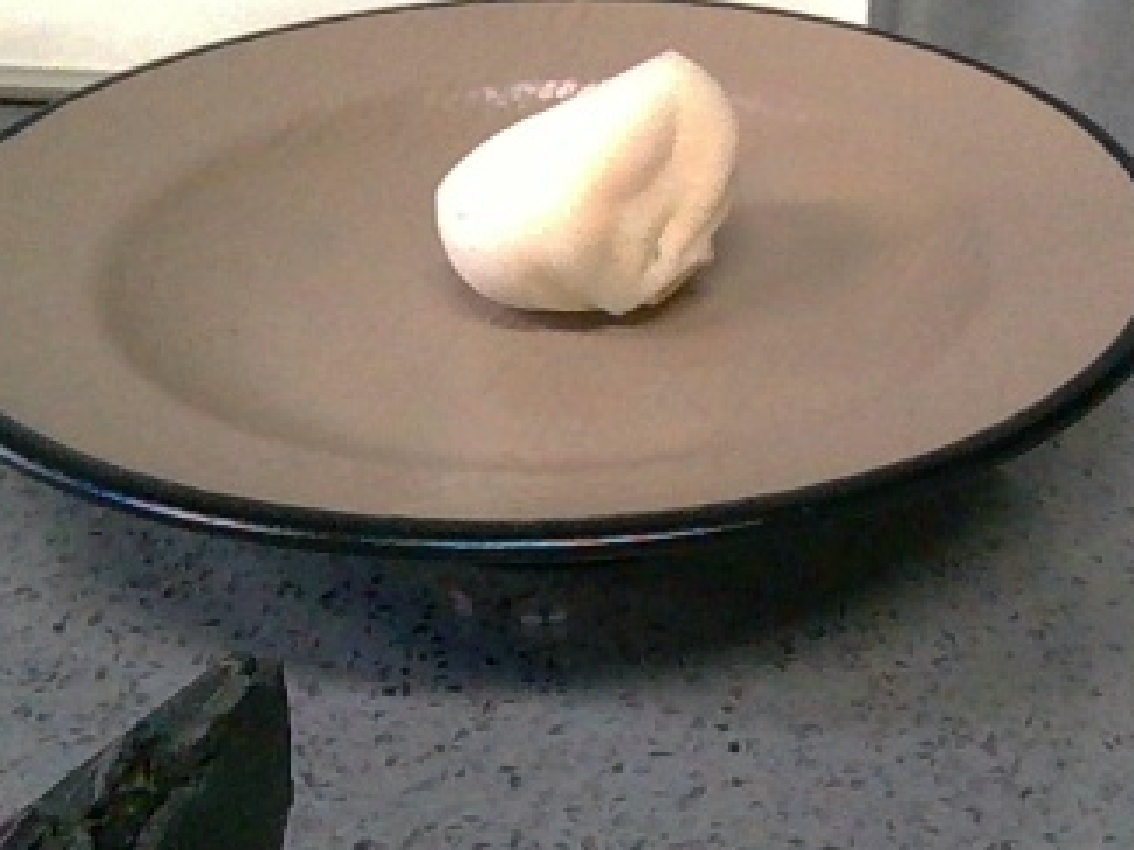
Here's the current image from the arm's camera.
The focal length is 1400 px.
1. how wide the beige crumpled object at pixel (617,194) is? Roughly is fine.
0.04 m or so.
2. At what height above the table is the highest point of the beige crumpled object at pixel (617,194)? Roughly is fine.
It reaches 0.06 m.
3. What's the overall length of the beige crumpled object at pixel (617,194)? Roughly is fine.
That's around 0.06 m.
